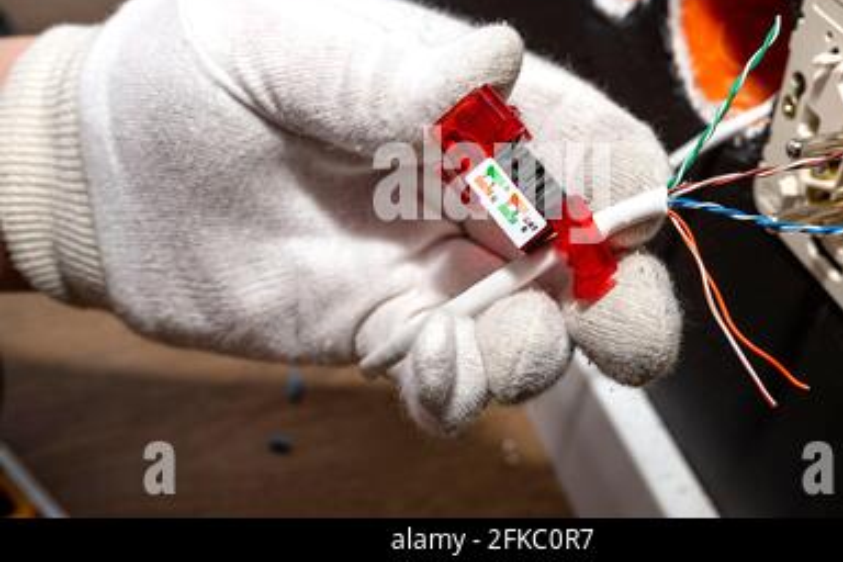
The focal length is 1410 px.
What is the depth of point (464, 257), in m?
0.35
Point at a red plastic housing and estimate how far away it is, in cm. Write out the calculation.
Pixel: (576, 214)
Edge pixels: (462, 99), (611, 288)
Span in the image = sqrt((611 - 462)**2 + (288 - 99)**2) = 241 px
Real span ~ 5.1 cm
Distance = focal length * real span / span in the image = 1410 * 5.1 / 241 = 29.8 cm
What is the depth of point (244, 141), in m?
0.34
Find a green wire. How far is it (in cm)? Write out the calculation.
Pixel: (725, 104)
Edge pixels: (670, 187), (778, 16)
Span in the image = sqrt((778 - 670)**2 + (187 - 16)**2) = 202 px
Real span ~ 4.4 cm
Distance = focal length * real span / span in the image = 1410 * 4.4 / 202 = 30.7 cm
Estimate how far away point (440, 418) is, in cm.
31.4
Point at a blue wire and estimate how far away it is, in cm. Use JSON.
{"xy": [769, 220], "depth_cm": 31.3}
